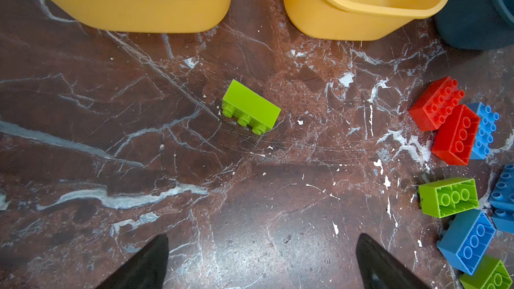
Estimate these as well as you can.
Input: If a level laser beam moves upward across the image from its bottom, which of the blue brick at <467, 239> or the green lego at <256, 113> does it cross first?
Output: the blue brick
Input: Turned upside down, would this picture show the blue brick at <467, 239> on the gripper's right?
Output: no
Input: To move the red lego at <440, 97> farther from the middle of the picture, which way would it have to go, right or left?
Output: right
Input: In a 1x2 grid whose cells are indexed by increasing x, which cell contains the blue brick at <467, 239>, column 1 or column 0?
Output: column 1
Input: A robot computes the horizontal offset from the red lego at <440, 97> to the green lego at <256, 113> in image pixels, with x increasing rightward. Is that offset negative or positive?
Output: negative
Input: Were the photo printed and hung upside down on a wall, which of the red lego at <440, 97> or the green brick at <487, 284> would be seen nearer the ceiling?
Output: the green brick
